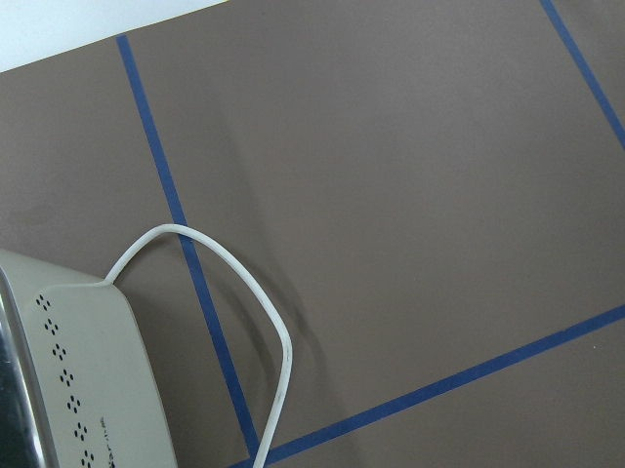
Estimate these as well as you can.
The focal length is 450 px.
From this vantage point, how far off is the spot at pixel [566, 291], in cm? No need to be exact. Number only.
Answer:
38
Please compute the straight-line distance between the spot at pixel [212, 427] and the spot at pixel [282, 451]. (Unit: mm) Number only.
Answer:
58
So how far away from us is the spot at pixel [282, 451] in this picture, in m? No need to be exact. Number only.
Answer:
0.35
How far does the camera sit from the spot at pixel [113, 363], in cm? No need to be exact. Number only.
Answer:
28
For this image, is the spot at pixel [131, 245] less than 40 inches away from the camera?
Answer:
Yes.
